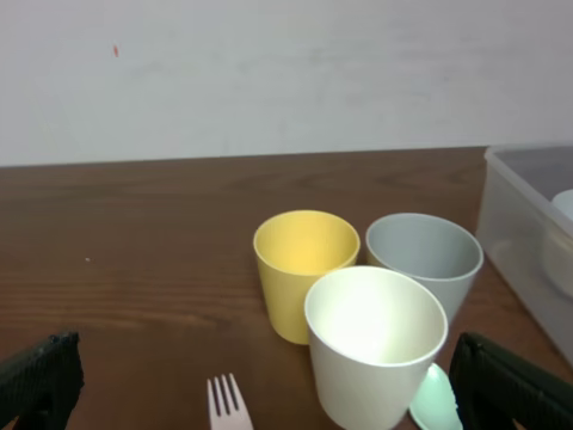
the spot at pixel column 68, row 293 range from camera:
35 cm.
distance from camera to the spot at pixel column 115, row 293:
35 cm.
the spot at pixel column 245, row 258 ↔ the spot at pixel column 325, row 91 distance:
29 cm.
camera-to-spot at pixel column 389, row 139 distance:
60 cm.
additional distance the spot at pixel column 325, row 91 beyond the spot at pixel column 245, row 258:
16 cm.
